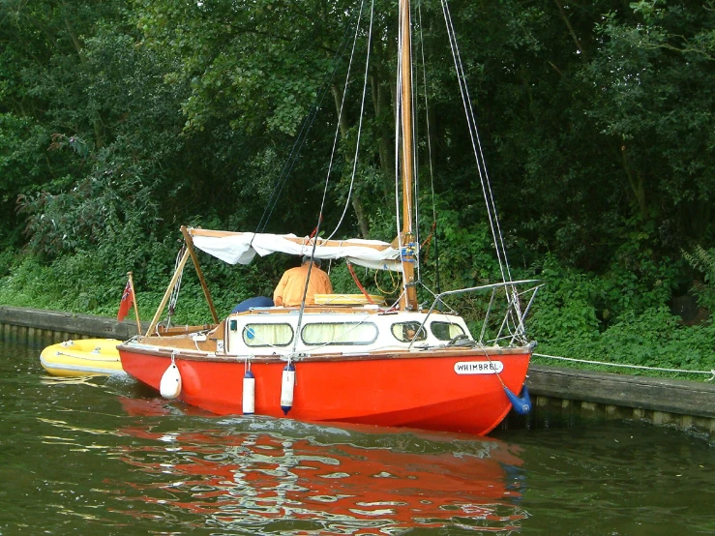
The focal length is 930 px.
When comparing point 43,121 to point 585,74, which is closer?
point 585,74

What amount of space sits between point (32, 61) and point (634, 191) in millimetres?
20948

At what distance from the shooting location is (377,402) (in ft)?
40.0

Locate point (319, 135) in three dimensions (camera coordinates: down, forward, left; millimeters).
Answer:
(-3374, 23766, 964)

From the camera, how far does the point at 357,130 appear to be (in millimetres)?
20594

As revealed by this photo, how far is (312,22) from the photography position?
62.1ft

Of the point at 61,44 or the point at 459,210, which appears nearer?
the point at 459,210

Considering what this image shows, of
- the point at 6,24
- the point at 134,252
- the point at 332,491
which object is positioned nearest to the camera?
the point at 332,491

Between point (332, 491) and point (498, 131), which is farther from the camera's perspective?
point (498, 131)

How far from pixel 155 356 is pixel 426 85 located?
22.7 ft

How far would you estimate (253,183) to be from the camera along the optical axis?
2373 centimetres

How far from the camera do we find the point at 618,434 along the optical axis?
42.5 feet

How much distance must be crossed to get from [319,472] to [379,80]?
39.2 feet

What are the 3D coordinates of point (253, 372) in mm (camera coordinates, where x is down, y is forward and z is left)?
(1452, 12984, 1458)

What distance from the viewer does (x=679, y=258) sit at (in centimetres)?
1792

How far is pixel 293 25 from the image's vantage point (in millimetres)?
19000

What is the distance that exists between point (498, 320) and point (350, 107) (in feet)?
25.1

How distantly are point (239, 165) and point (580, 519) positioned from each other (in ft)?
57.9

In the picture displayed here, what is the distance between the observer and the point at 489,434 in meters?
13.0

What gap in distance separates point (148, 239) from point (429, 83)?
11.1 metres

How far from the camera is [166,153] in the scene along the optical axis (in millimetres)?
25578

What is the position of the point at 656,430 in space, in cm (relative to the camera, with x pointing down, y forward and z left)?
(229, 1316, -423)

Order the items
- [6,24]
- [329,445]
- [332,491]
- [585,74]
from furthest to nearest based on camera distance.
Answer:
1. [6,24]
2. [585,74]
3. [329,445]
4. [332,491]
